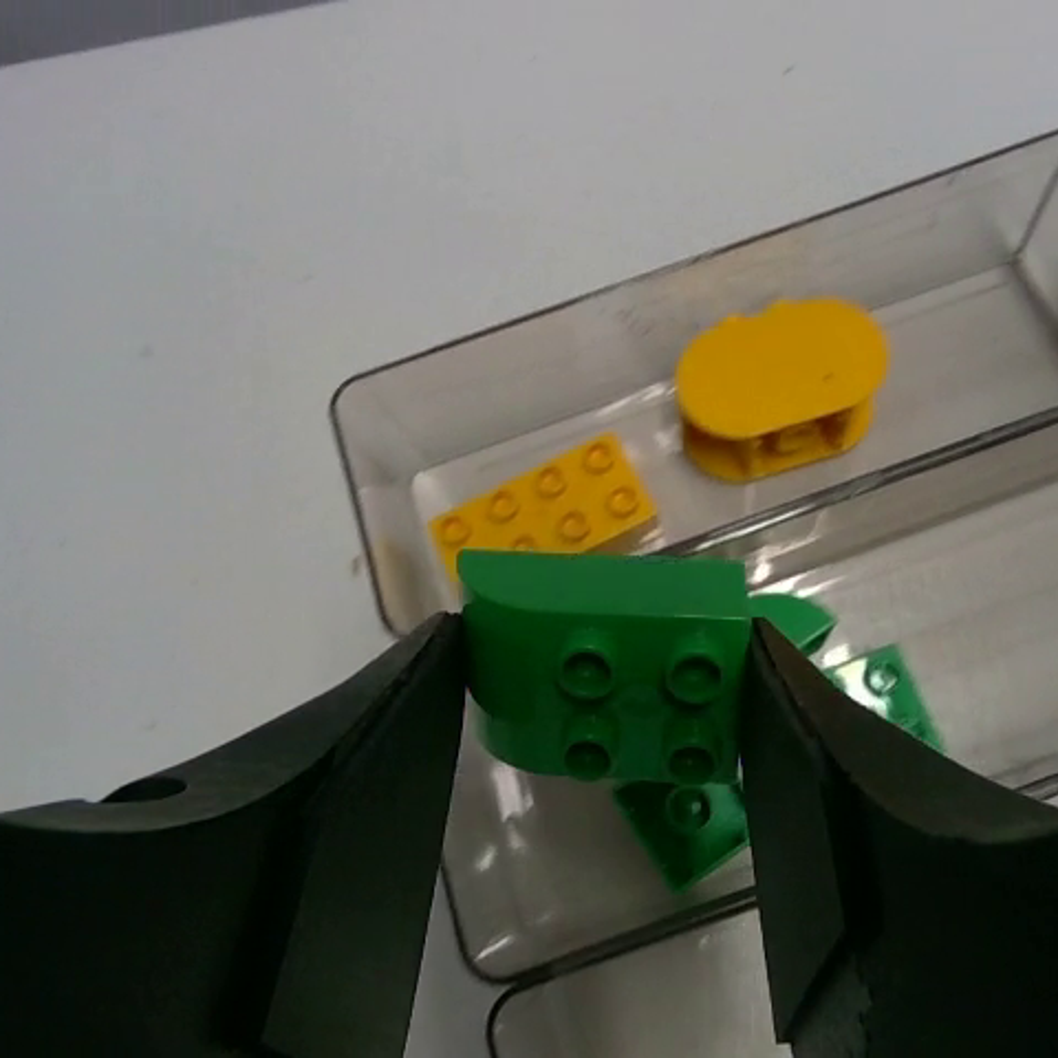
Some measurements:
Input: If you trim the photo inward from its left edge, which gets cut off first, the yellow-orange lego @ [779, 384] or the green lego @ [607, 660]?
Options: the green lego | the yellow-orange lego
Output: the green lego
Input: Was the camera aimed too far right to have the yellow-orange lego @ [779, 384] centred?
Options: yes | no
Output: no
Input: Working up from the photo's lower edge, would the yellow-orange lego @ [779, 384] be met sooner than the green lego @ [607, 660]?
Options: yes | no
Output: no
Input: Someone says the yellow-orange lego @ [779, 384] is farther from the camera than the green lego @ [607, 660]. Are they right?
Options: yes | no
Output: yes
